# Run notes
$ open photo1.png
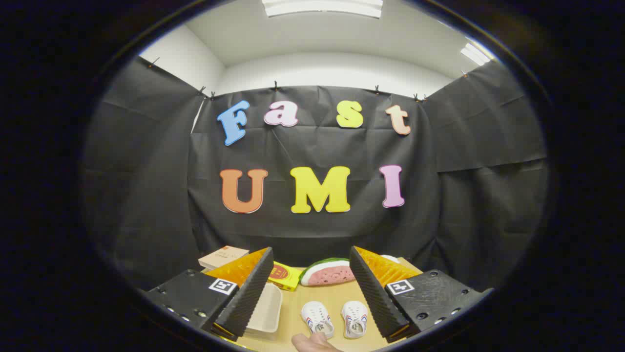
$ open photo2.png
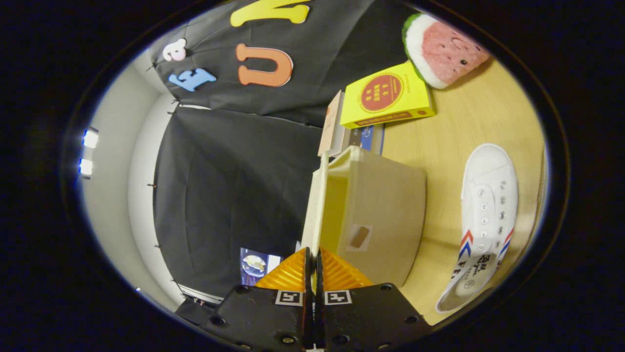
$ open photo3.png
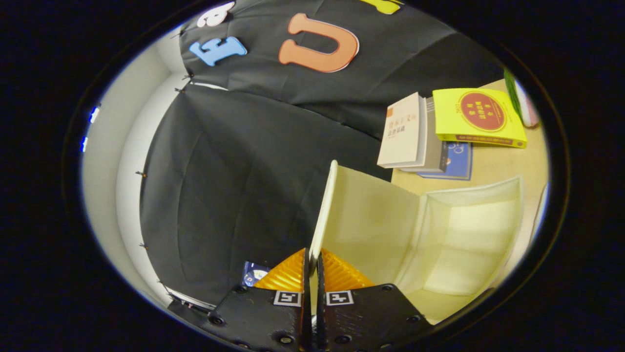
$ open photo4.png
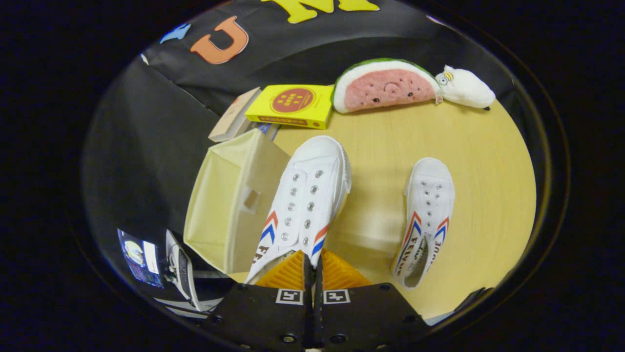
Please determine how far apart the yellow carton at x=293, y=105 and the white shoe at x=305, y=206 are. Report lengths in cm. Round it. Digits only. 35
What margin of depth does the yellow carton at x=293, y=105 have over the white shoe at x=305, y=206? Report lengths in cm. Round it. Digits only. 24
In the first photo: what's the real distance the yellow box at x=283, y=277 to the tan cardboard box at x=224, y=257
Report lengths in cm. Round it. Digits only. 32
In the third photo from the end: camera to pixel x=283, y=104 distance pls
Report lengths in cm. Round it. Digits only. 81
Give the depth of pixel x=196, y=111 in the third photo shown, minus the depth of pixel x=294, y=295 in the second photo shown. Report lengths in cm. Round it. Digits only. 67
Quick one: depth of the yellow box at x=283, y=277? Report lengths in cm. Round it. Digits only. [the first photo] 55
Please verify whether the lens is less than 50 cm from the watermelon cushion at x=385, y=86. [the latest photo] yes
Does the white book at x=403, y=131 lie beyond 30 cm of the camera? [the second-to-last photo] yes
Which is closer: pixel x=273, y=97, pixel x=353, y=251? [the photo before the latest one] pixel x=353, y=251
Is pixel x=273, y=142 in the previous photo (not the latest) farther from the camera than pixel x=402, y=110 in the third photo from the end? yes
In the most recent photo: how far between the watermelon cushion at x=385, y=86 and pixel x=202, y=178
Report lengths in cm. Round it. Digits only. 47
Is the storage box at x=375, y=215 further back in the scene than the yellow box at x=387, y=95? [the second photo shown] no
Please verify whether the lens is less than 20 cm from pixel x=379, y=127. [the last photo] no
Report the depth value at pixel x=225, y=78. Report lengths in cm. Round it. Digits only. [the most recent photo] 49
